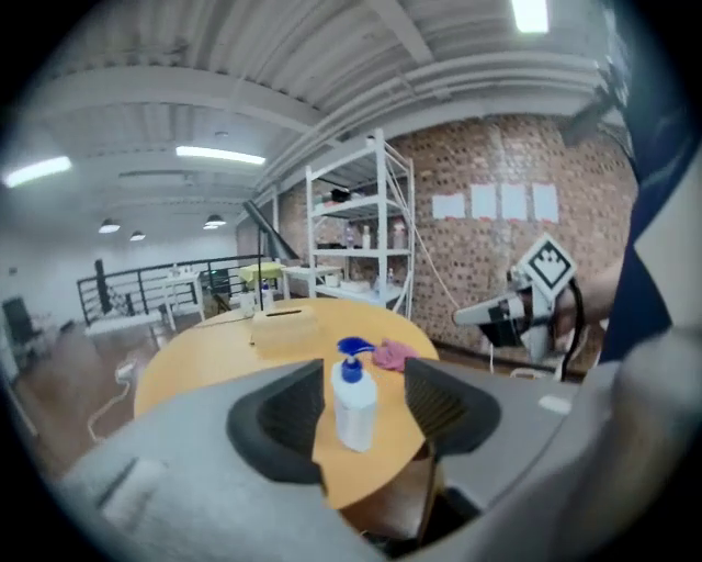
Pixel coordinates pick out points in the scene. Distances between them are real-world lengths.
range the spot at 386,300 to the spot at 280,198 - 3412 mm
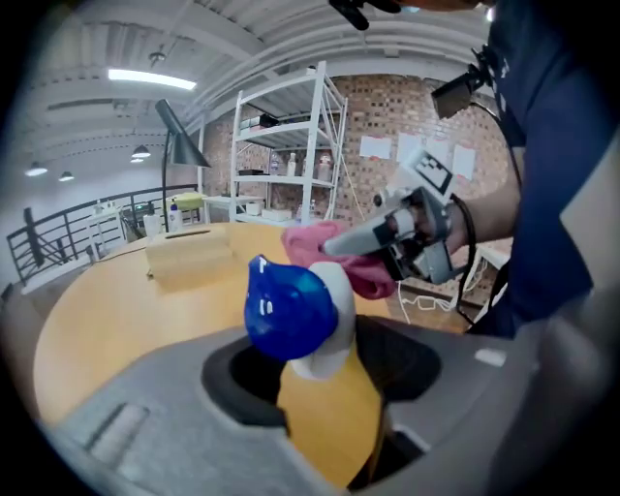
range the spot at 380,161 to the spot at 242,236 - 1324 mm
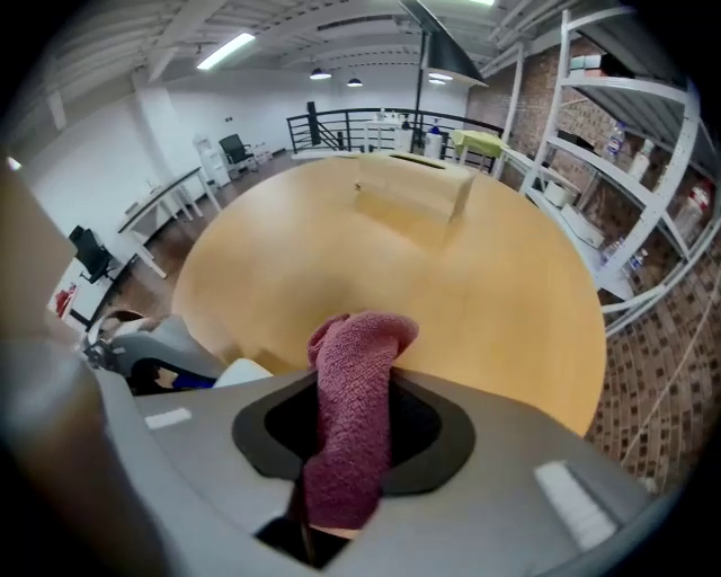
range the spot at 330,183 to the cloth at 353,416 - 506 mm
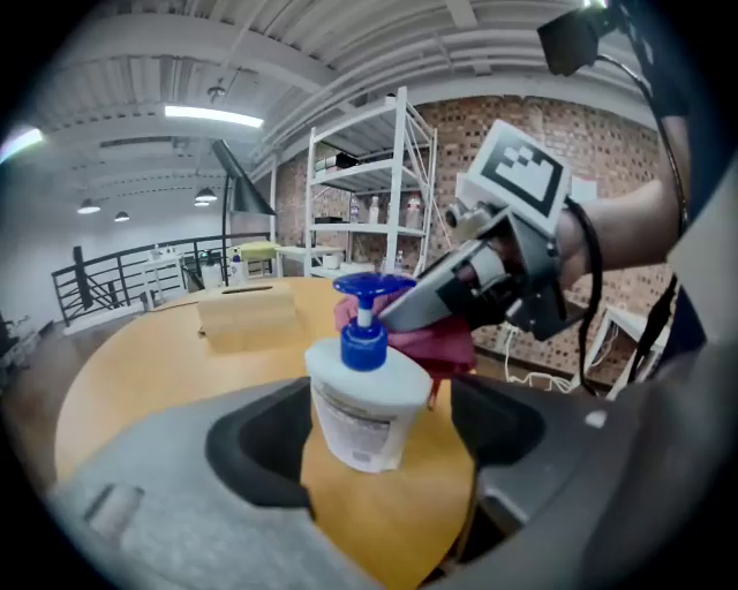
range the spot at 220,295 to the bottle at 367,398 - 422 mm
